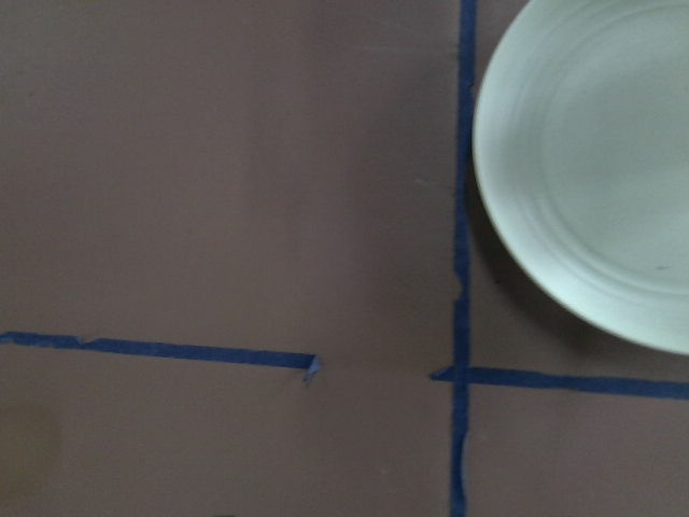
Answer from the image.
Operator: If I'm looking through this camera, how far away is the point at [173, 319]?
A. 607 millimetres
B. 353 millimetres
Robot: B
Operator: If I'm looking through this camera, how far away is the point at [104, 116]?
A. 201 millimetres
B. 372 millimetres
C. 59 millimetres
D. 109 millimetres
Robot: B
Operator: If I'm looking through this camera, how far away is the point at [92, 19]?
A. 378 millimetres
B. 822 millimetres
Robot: A
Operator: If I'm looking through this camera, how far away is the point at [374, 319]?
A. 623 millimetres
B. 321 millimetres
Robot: B
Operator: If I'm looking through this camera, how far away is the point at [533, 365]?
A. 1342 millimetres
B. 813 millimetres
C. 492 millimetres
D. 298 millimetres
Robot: D
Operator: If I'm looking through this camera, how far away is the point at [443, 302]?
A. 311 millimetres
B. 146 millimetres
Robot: A
